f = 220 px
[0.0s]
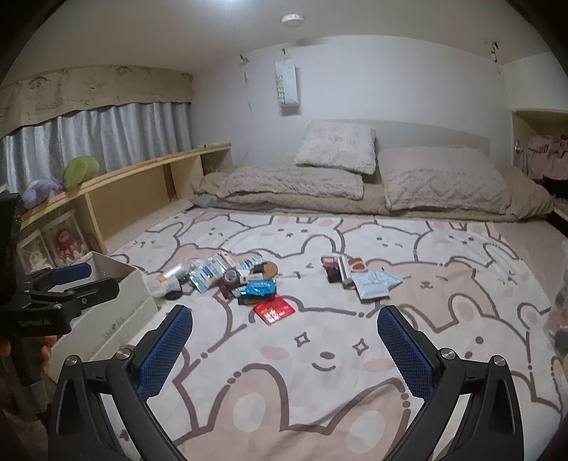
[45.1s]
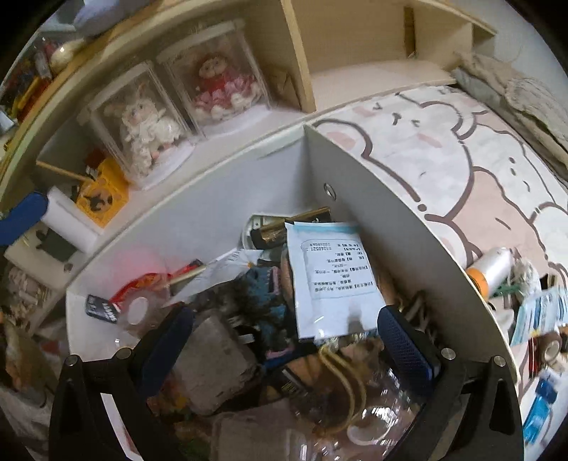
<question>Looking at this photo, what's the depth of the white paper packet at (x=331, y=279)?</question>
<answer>About 14.8 cm</answer>
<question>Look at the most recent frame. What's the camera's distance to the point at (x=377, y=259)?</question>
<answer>About 18.2 cm</answer>
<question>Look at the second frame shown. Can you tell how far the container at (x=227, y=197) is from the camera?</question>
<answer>About 19.4 cm</answer>
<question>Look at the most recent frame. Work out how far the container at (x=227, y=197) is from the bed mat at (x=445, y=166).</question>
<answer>About 33.1 cm</answer>
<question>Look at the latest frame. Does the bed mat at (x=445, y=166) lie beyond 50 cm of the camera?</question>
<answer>No</answer>
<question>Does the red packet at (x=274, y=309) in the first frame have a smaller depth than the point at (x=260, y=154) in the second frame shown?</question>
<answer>No</answer>
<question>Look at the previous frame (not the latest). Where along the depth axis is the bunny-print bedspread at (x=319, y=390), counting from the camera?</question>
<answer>About 25.7 cm</answer>
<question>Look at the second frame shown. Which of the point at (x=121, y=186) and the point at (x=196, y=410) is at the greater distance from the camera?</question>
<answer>The point at (x=121, y=186)</answer>
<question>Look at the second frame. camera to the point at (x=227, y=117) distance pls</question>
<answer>About 35.8 cm</answer>
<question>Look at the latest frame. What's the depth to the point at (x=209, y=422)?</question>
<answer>About 11.8 cm</answer>
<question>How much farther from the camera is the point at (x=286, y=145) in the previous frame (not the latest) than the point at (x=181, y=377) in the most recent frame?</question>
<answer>111.0 cm</answer>
